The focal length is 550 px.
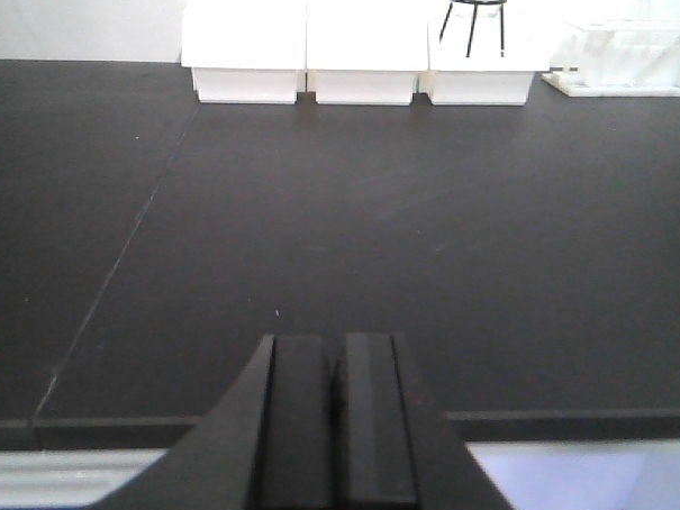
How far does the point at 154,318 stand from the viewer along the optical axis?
361mm

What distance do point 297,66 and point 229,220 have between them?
312 mm

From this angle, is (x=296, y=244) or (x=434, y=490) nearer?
(x=434, y=490)

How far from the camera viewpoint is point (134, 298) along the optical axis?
1.241 feet

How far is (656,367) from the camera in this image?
33.6cm

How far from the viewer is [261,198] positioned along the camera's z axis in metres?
0.504

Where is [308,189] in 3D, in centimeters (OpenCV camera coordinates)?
(-3.0, -6.3, 52.4)

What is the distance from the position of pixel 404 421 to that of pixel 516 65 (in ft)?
2.344

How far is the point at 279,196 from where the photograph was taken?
51.0 centimetres

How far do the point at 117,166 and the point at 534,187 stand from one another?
412 millimetres

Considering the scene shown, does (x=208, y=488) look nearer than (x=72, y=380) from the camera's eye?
Yes

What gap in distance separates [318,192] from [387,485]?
0.455 metres

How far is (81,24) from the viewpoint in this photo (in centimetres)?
84.7

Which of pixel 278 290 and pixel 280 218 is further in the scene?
pixel 280 218

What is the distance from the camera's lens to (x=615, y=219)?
19.28 inches

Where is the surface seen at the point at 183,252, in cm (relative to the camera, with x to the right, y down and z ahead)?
(-12.0, -0.2, 42.6)

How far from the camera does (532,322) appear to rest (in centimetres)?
36.9

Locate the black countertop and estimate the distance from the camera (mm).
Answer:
(357,212), 488 mm
